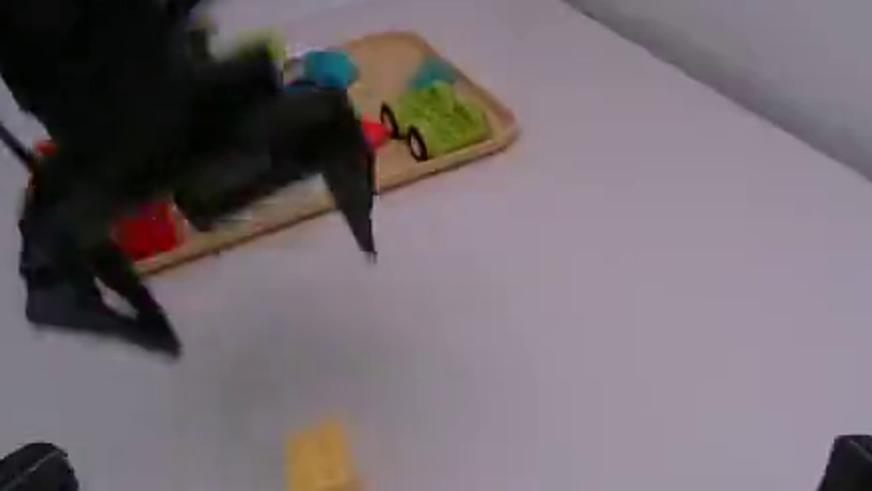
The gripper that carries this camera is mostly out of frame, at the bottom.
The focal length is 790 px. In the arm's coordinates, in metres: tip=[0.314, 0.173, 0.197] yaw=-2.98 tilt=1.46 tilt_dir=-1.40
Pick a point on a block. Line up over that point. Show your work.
Block: pixel (326, 486)
Spot straight below the gripper: below the picture
Gap right in the picture ≈ -0.085 m
Gap up in the picture ≈ 0.171 m
Picture right, in the arm's axes = (cos(yaw), sin(yaw)) = (cos(-2.98), sin(-2.98)) = (-0.987, -0.161)
Picture up, in the arm's axes = (-sin(yaw), cos(yaw)) = (0.161, -0.987)
Move = gap right · picture right + gap up · picture up = -0.085 · (-0.987, -0.161) + 0.171 · (0.161, -0.987) = (0.111, -0.155) m
Target = tip + move = (0.314, 0.173) + (0.111, -0.155) = (0.425, 0.018) m
Length of the move = √(0.111² + (-0.155)²) = 0.191 m
Already lined up (within 0.02 m)? 0.191 ≥ 0.02, so no
